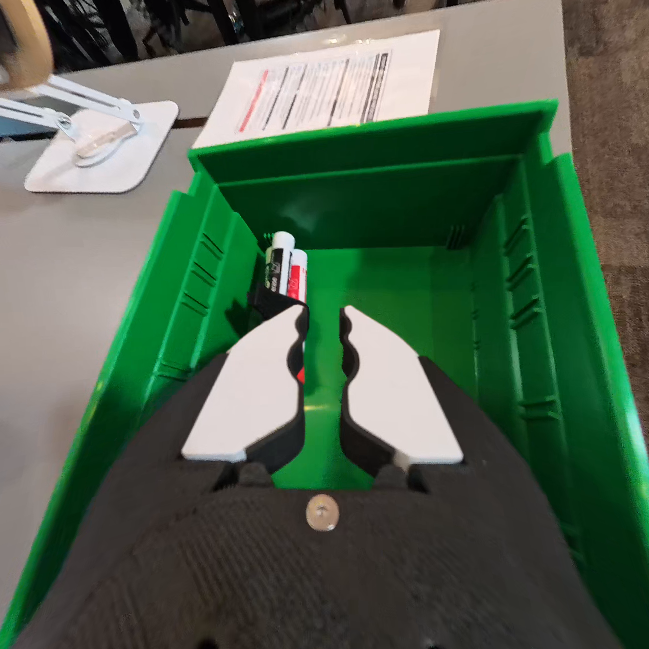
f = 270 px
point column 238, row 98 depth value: 0.370 m
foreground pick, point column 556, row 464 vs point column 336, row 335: point column 556, row 464
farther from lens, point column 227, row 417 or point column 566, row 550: point column 227, row 417
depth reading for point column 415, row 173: 0.173 m
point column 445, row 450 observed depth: 0.066 m
